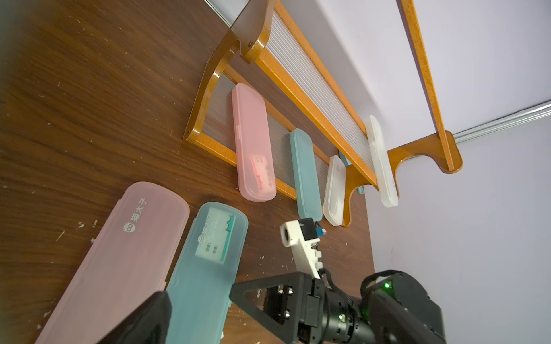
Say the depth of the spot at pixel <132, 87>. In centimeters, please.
The spot at pixel <132, 87> sits about 26.4 cm away.
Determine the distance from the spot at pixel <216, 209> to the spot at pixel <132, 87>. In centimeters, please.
roughly 19.4 cm
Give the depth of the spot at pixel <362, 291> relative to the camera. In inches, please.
It's roughly 10.3 in from the lens.
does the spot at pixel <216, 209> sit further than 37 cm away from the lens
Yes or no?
no
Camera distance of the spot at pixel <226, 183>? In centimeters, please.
Maybe 33.8 cm.
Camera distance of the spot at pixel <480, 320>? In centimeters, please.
Roughly 53.4 cm.
